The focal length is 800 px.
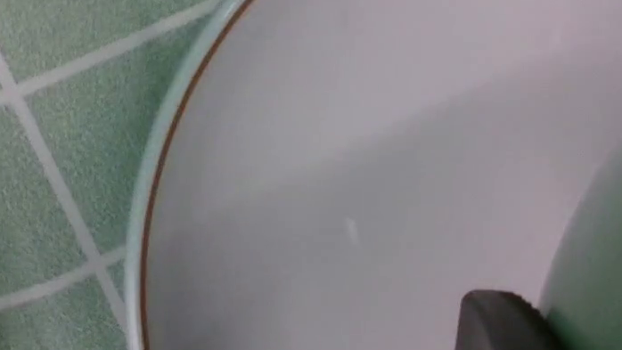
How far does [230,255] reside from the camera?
0.536ft

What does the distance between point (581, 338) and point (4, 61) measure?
0.112 metres

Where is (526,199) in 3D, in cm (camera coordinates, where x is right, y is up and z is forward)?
(4.8, -0.6, 19.0)

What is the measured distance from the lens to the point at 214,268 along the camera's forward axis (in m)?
0.162

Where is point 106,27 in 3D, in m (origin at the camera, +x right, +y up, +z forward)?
(-0.041, 0.030, 0.157)

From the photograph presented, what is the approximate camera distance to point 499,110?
18.4cm

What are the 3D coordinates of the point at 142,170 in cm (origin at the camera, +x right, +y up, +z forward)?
(-3.2, 0.1, 15.2)

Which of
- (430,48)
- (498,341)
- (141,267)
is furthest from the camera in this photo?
(430,48)

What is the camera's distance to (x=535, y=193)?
190mm

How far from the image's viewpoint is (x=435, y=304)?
186 millimetres

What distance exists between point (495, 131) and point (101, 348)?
0.098 meters

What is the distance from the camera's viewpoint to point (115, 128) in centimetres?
15.9

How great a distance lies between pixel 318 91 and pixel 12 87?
6.1 cm

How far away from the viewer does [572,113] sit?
0.623ft

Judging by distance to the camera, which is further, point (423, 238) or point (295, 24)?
point (423, 238)

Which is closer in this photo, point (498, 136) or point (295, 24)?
point (295, 24)

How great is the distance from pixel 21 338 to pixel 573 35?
5.35 inches

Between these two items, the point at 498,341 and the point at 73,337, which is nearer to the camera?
the point at 498,341

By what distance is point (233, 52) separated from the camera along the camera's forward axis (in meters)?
0.156

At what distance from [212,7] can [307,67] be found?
0.92 inches

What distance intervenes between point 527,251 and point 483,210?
1.5 cm

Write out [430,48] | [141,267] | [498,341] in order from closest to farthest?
[498,341] < [141,267] < [430,48]

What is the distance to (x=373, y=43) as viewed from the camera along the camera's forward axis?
6.69 inches
